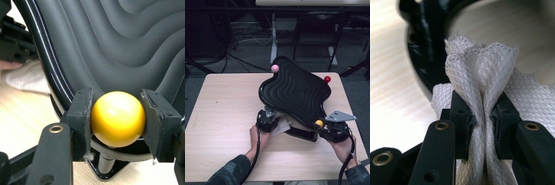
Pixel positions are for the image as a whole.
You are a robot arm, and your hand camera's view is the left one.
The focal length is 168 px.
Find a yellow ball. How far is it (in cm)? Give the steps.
Position in the image: (117, 117)
Edges: (118, 91), (118, 146)
Apparent size = 146 - 91 = 55 px
True size ≈ 3.0 cm
Depth = focal length · true size / apparent size = 168 · 3.0 / 55 = 9.2 cm
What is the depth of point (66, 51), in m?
0.144
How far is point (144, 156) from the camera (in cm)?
11.7
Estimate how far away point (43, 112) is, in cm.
24.7
